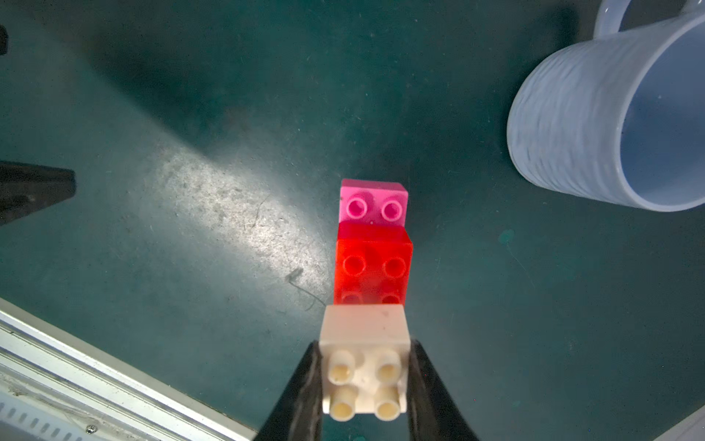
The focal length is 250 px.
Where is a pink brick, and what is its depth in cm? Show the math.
Location: (373, 203)
Edge pixels: (340, 200), (406, 205)
Apparent size = √((406 - 340)² + (205 - 200)²) = 66 px
Actual size ≈ 3.1 cm
Distance = focal length · actual size / apparent size = 250 · 3.1 / 66 = 11.7 cm
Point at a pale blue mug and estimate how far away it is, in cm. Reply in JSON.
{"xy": [606, 124], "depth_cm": 12.6}
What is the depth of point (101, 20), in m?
0.173
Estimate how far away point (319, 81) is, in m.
0.191
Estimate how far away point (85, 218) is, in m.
0.211
